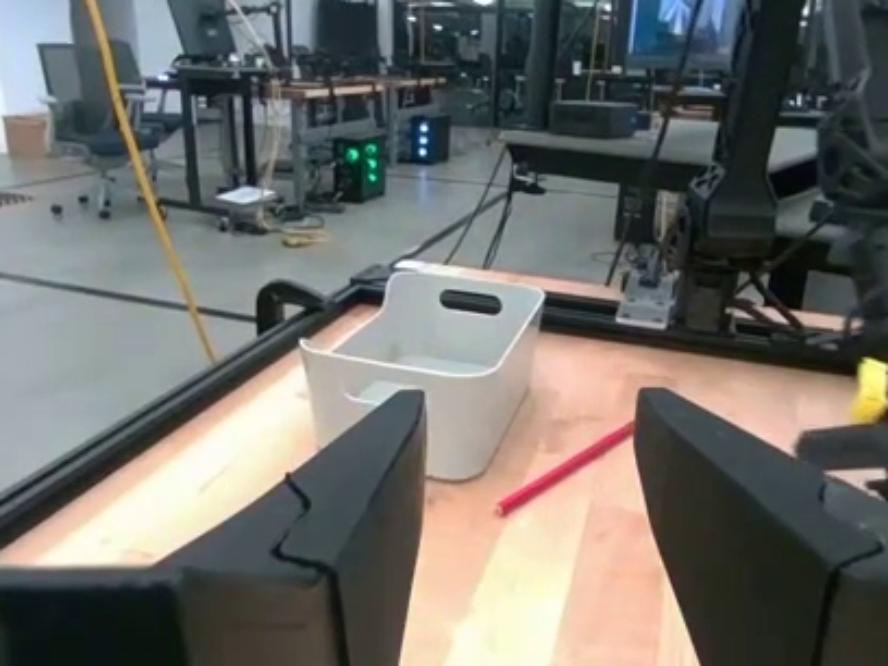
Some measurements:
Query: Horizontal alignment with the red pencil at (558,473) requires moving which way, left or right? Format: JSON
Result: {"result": "right"}
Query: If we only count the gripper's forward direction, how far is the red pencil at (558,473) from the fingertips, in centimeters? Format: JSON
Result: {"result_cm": 31.6}
